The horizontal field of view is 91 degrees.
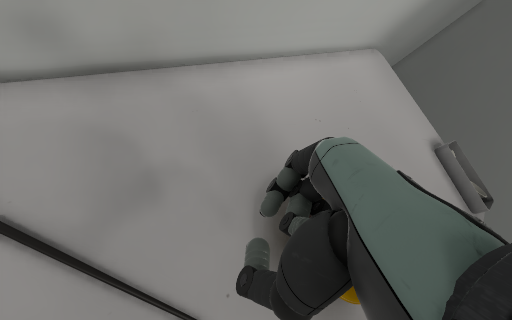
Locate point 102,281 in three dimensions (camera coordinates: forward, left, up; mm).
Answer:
(189, 115, -91)

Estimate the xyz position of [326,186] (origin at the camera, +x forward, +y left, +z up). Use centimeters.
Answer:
(11.3, -3.2, -1.2)

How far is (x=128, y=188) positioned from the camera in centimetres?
23.1

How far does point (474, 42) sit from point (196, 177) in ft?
5.339

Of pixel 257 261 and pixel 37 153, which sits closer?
pixel 257 261

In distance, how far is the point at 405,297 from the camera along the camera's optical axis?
0.207 ft

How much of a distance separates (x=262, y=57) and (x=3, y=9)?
348 mm

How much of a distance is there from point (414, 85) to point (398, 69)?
13.3 centimetres

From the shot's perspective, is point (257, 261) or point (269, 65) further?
point (269, 65)

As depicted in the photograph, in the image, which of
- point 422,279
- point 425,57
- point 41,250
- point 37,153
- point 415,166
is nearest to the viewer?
point 422,279

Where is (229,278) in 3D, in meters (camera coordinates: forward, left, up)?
(0.247, 0.026, -0.116)

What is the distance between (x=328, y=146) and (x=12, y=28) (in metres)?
0.243

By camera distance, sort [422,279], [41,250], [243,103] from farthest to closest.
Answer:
[243,103]
[41,250]
[422,279]

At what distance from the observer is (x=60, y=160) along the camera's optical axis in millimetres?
211

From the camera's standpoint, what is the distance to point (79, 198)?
20.7 cm

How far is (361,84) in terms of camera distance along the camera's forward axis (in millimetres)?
636

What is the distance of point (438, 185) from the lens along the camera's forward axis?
2.089 ft

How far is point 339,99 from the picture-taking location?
0.535 meters

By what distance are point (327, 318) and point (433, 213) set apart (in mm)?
276

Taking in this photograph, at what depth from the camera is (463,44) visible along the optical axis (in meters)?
1.280

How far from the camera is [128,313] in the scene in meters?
0.193

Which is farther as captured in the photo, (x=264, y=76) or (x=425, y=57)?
(x=425, y=57)

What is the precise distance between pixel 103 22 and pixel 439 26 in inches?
57.93
